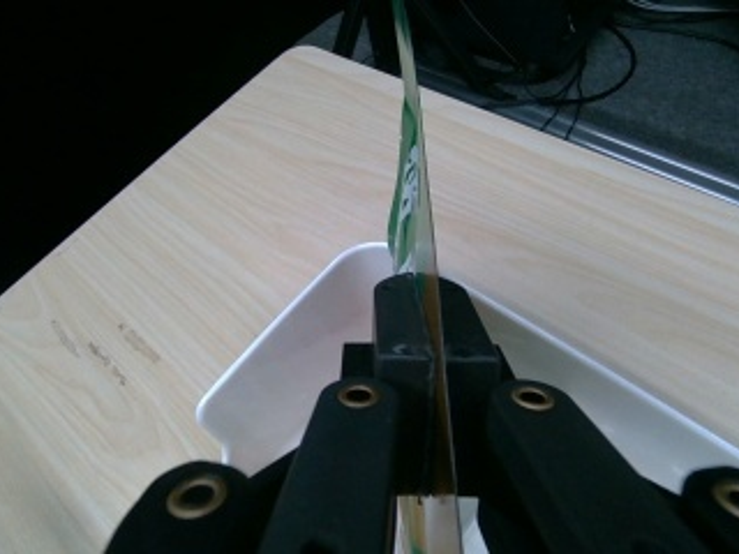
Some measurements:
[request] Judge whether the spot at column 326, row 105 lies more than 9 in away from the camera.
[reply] Yes
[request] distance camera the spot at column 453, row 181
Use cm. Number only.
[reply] 37.5
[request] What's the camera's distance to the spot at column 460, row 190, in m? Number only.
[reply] 0.370
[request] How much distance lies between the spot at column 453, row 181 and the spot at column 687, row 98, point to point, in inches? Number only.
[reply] 44.7
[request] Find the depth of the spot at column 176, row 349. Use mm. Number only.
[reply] 345
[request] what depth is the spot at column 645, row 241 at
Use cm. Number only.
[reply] 32.2
